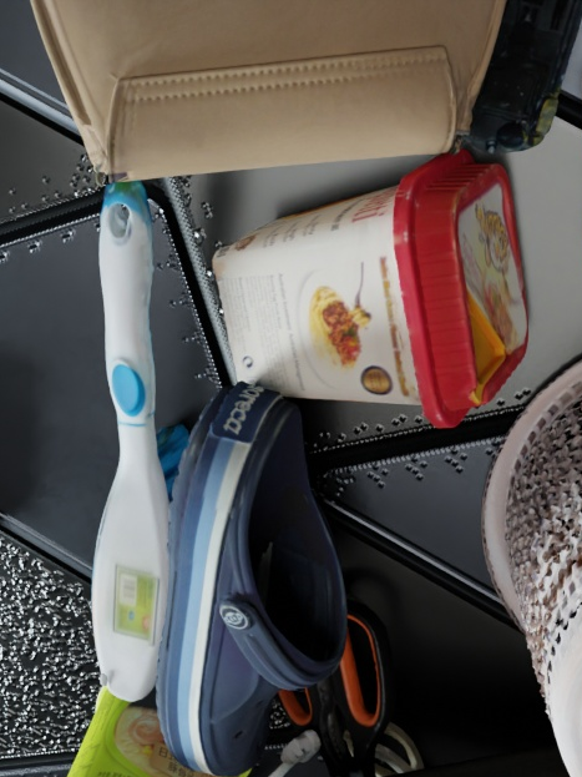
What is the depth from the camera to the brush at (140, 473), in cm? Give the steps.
Edge pixels: (130, 182), (127, 700)
True size parallel to the image plane: about 28.3 cm
Size in the image = sqrt((130 - 127)^2 + (700 - 182)^2) = 518 px
Focal length: about 1140 px
Depth = focal length * true size / size in the image = 1140 * 28.3 / 518 = 62.3 cm
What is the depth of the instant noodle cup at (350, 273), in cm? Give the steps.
Edge pixels: (217, 289), (526, 289)
True size parallel to the image plane: about 15.1 cm
Size in the image = 526 - 217 = 309 px
Depth = focal length * true size / size in the image = 1140 * 15.1 / 309 = 55.7 cm
